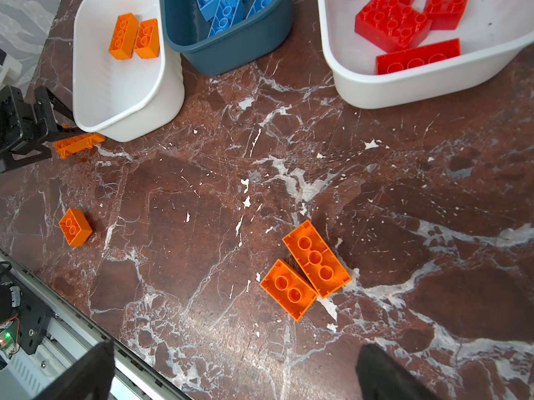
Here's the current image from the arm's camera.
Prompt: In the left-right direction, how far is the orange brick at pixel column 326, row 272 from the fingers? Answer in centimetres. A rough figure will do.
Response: 9 right

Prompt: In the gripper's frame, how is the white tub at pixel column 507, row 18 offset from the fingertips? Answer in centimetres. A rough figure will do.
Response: 25 right; 13 up; 21 forward

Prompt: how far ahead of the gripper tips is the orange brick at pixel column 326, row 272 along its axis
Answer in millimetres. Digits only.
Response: 122

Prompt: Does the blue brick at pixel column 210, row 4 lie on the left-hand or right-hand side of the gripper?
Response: left

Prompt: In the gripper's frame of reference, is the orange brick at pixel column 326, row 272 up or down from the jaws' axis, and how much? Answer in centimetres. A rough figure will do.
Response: 6 down

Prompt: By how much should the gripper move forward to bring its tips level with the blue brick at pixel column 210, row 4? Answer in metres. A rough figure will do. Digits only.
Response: 0.37

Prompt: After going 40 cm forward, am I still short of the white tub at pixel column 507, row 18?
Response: No

